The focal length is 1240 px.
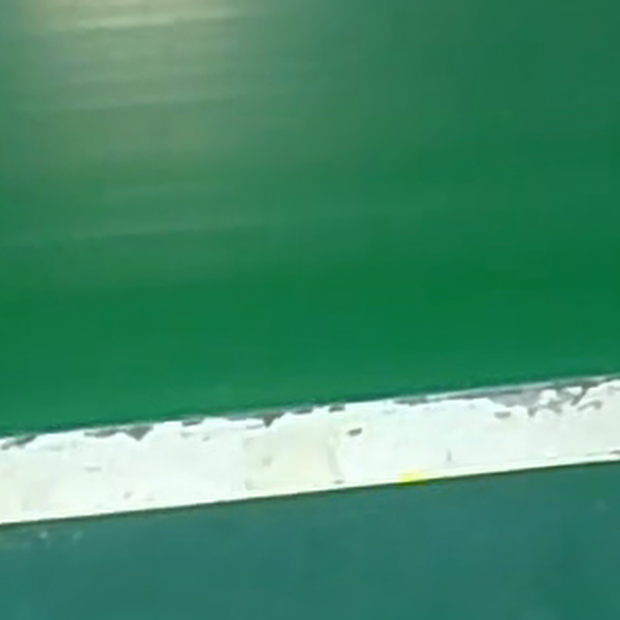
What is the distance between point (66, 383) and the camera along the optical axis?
3.636ft

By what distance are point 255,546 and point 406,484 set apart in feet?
0.210

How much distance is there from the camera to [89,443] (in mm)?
537

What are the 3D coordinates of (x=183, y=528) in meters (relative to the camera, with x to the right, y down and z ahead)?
(-0.049, 0.087, 0.510)

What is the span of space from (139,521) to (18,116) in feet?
1.864

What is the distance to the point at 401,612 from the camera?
1.574 feet

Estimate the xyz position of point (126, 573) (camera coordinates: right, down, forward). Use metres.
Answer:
(-0.070, 0.102, 0.503)

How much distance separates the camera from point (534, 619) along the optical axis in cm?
47.0

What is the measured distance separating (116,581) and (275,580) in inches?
2.44

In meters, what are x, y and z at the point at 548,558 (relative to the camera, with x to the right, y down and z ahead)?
(0.092, 0.096, 0.479)

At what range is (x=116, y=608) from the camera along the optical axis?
49.4 centimetres

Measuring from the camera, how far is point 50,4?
0.962m

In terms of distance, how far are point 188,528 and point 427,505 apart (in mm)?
96

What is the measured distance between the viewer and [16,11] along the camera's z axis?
37.70 inches

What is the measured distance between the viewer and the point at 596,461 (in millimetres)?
503

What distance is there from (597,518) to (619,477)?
2.0 cm

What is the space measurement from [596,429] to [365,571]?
11.2 cm

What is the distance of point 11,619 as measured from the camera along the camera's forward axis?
1.626ft
